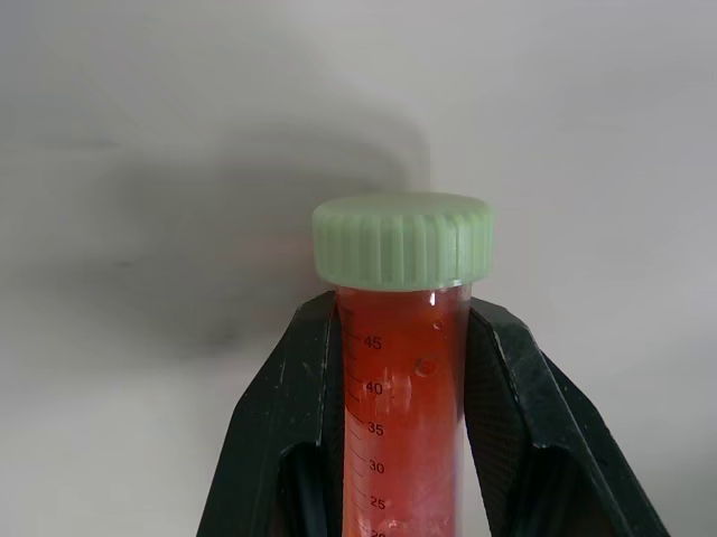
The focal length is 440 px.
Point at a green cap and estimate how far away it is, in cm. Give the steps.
Pixel: (409, 241)
Opposite edges: (314, 241), (491, 241)
Apparent size = 491 - 314 = 177 px
Real size ≈ 3.1 cm
Distance from the camera = focal length · real size / apparent size = 440 · 3.1 / 177 = 7.7 cm
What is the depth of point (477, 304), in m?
0.088
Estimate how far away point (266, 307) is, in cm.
9.8
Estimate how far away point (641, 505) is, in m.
0.054
